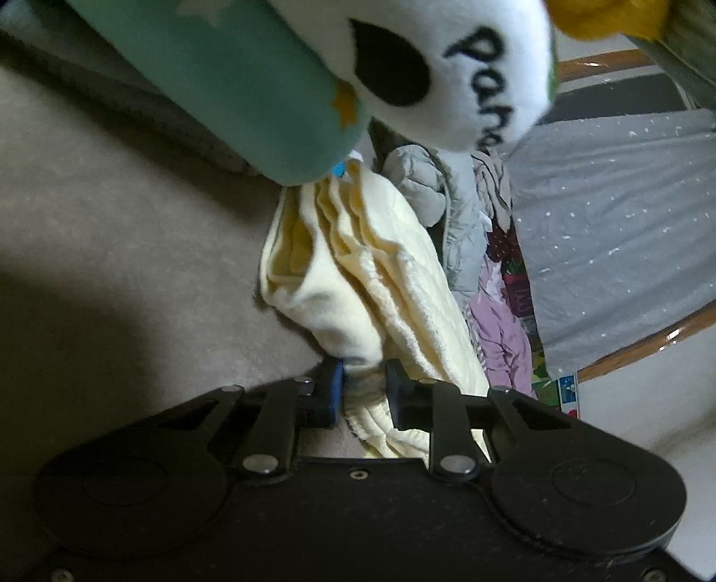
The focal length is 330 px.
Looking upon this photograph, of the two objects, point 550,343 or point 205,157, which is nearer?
point 205,157

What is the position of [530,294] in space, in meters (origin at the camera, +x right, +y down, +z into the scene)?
(0.772, 0.029, 1.382)

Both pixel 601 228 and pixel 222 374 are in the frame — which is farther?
pixel 601 228

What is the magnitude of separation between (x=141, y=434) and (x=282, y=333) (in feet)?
0.29

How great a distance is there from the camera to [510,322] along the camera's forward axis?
113.4cm

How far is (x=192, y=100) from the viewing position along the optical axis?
7.3cm

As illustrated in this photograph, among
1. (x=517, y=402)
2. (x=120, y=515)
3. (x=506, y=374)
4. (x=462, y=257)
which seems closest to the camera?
(x=120, y=515)

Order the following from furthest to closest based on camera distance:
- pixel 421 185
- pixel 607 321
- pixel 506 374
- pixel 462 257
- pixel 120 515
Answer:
pixel 607 321
pixel 506 374
pixel 462 257
pixel 421 185
pixel 120 515

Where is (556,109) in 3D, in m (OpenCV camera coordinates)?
(0.943, -0.856, 1.227)

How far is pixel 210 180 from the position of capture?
129mm

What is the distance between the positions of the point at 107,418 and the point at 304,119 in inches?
3.81

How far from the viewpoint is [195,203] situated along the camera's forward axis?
4.62 inches

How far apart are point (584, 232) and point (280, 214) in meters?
1.49

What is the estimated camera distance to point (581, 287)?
4.134 feet

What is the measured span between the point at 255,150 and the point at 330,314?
74 millimetres

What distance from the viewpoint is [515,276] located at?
4.621 feet

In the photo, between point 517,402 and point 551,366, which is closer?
point 517,402

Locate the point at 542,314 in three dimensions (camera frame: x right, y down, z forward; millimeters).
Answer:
(820, 118, 1344)

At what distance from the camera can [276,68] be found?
66mm

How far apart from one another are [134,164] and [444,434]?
127 millimetres

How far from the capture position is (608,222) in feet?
3.85

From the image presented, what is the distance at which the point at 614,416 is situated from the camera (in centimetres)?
133.1

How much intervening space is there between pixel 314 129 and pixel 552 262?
1484 mm
